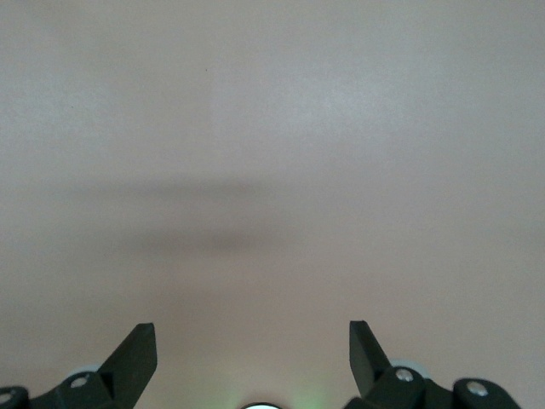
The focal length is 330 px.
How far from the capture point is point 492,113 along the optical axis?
56.3 centimetres

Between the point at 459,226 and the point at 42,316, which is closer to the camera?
the point at 459,226

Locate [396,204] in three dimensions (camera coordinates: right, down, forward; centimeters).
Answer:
(22.3, -0.2, 60.3)

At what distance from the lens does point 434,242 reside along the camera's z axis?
0.618 m

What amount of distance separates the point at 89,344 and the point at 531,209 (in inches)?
35.63

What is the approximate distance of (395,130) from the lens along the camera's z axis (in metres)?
0.573

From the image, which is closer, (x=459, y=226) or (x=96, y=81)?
(x=96, y=81)

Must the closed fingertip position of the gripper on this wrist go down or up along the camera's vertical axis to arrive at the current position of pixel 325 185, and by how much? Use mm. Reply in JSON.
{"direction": "up", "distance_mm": 97}

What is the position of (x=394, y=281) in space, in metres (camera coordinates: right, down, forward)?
(0.233, 0.147, 0.637)

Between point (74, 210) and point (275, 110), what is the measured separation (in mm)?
421

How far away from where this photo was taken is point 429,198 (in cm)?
60.0

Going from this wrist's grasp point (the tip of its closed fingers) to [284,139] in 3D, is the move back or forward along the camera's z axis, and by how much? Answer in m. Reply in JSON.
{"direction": "forward", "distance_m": 0.417}

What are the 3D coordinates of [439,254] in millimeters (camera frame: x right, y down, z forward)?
(314, 92, 623)

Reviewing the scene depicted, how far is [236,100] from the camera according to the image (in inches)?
22.36

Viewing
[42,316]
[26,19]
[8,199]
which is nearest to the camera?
[26,19]

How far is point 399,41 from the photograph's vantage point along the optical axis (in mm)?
541

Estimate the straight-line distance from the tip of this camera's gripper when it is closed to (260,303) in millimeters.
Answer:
507

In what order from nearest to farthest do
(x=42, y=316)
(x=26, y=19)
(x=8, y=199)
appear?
1. (x=26, y=19)
2. (x=8, y=199)
3. (x=42, y=316)

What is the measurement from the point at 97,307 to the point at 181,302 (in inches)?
6.82

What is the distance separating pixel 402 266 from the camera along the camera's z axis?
63.0 cm

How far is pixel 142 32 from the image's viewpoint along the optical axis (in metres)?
0.546

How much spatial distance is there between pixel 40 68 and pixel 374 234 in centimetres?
65.9

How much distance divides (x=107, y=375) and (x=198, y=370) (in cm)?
64.9

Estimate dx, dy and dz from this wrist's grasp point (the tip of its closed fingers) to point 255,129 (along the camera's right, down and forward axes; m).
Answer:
(-0.022, -0.194, 0.414)

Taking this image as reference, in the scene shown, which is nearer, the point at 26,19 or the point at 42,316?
the point at 26,19

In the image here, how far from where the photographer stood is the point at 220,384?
0.696 metres

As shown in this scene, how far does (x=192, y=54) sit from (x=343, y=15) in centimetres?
25.9
